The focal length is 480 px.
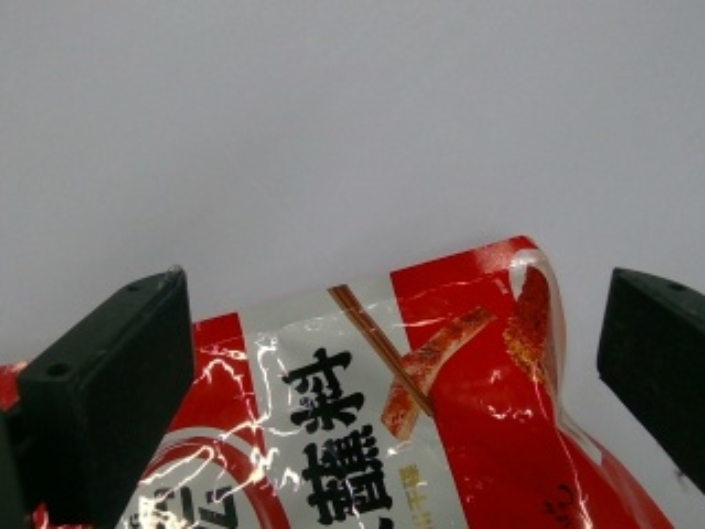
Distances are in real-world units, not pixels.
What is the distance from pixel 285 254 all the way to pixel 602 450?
13.4 centimetres

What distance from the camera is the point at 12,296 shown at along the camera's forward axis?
19.9cm

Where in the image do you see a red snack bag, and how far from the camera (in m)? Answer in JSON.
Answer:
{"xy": [395, 430], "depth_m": 0.154}

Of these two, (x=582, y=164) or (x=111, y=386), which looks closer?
(x=111, y=386)

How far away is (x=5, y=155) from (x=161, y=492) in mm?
183

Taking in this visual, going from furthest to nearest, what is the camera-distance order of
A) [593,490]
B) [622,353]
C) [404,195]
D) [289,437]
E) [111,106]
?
[111,106], [404,195], [289,437], [593,490], [622,353]

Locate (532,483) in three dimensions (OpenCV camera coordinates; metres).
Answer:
(0.052, 0.063, 0.138)

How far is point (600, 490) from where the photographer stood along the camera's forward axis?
137 mm

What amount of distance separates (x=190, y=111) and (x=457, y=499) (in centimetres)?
20.4

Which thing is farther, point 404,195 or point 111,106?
point 111,106

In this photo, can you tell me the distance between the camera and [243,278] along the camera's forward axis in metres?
0.196

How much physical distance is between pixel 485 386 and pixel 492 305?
28 millimetres

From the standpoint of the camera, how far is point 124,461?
0.226ft

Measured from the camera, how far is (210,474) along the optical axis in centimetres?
15.9

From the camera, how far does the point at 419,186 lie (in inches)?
8.20

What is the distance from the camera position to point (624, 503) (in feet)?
0.455

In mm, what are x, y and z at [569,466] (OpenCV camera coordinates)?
(62, 58, 137)

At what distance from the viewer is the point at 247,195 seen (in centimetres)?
21.2
